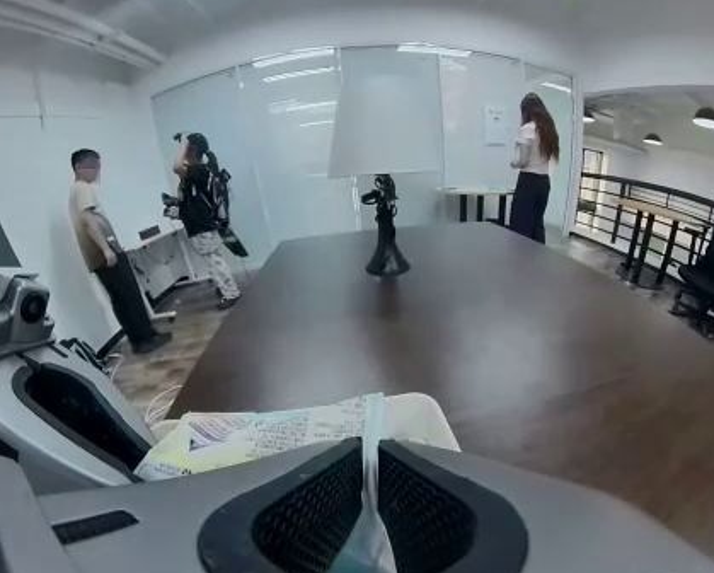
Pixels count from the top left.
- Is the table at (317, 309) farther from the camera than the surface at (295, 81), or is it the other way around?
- the surface at (295, 81)
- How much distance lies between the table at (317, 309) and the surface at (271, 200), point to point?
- 9.1 feet
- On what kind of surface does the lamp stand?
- The lamp stands on a large, dark brown table.
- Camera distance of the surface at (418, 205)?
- 9.6 feet
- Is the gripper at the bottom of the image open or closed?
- The gripper is nearly closed, with its jaws pinching a thin piece of packaging.
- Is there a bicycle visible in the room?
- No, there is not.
